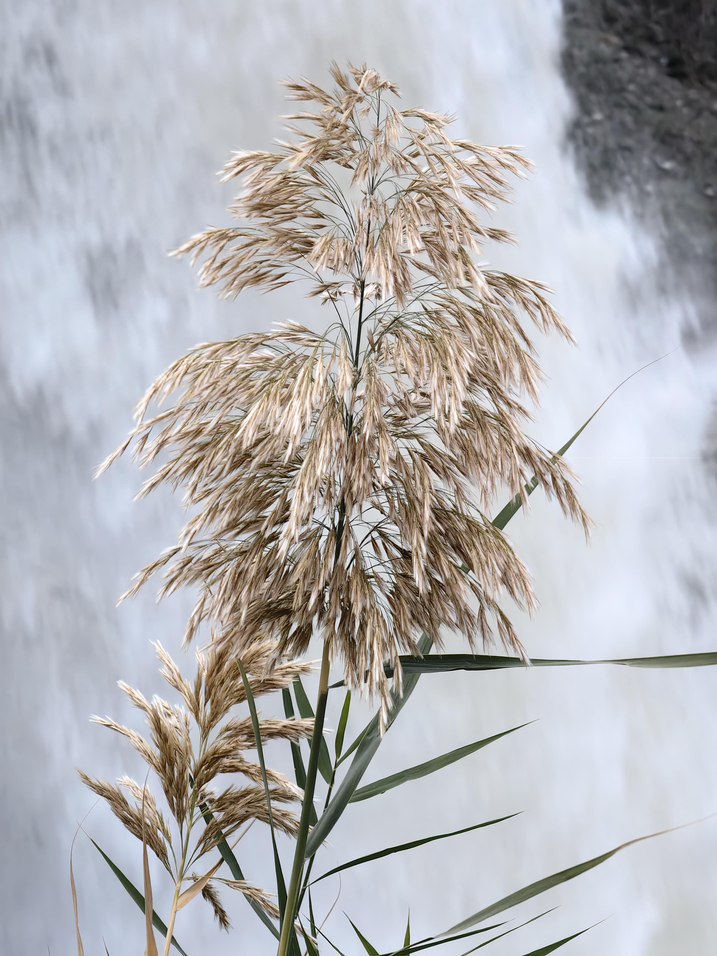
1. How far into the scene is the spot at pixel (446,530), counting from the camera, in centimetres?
about 53.4 centimetres
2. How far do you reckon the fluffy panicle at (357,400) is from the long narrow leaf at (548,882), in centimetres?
about 26.3 centimetres
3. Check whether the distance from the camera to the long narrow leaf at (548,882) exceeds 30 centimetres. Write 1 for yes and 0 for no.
1
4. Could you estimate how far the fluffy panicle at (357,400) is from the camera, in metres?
about 0.549 metres
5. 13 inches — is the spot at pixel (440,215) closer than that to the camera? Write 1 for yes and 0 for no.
0
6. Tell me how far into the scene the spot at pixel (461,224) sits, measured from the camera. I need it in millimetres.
about 522 millimetres
